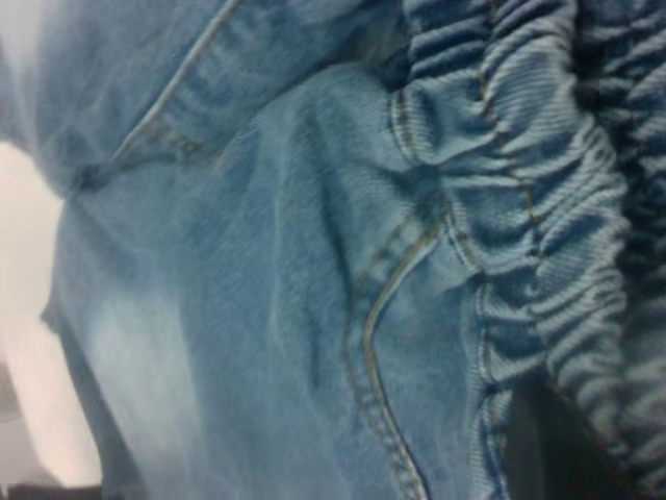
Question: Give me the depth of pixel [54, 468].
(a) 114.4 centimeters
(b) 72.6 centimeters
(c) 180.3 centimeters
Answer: b

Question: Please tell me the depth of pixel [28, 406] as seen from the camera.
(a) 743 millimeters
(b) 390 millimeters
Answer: a

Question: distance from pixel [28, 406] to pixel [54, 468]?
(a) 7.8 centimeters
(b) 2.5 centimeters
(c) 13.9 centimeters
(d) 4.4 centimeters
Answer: a

